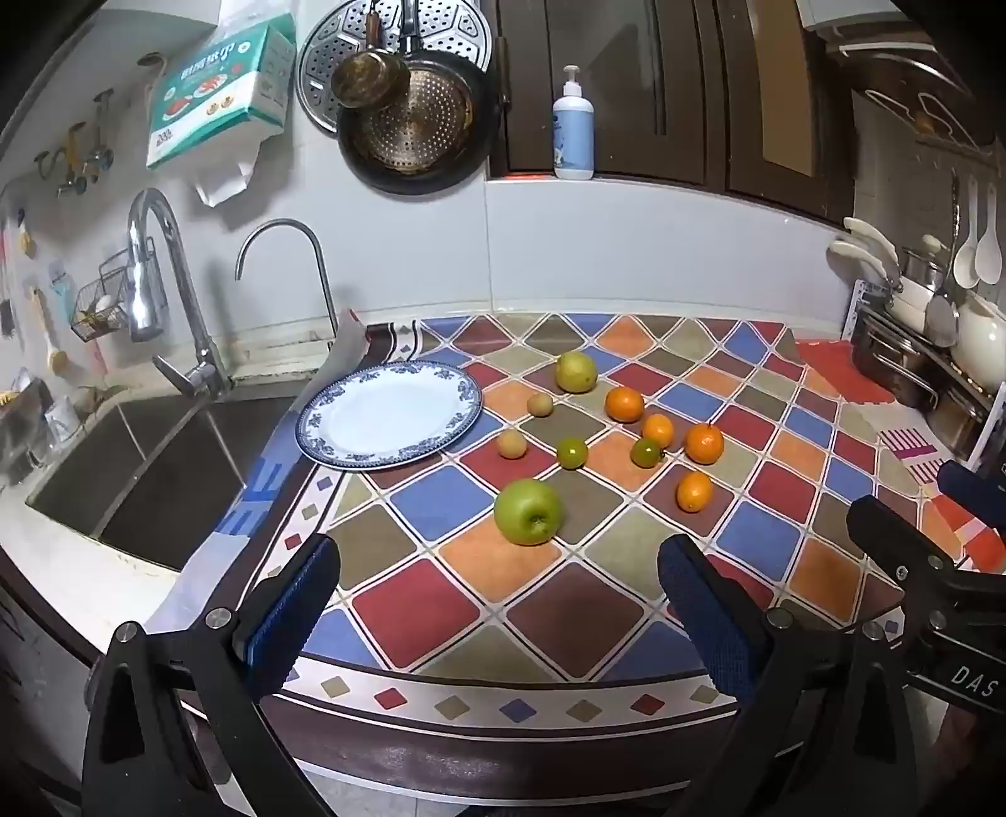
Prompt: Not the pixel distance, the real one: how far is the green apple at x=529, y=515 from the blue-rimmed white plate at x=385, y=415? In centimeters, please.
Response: 24.3 centimeters

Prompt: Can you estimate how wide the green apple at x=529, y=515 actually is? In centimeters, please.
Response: 4.9 centimeters

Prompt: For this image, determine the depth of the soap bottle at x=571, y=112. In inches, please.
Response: 15.9 inches

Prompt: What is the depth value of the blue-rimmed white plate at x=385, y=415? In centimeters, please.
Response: 43.7 centimeters

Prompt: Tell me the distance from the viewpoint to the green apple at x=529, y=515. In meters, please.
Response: 0.262 meters

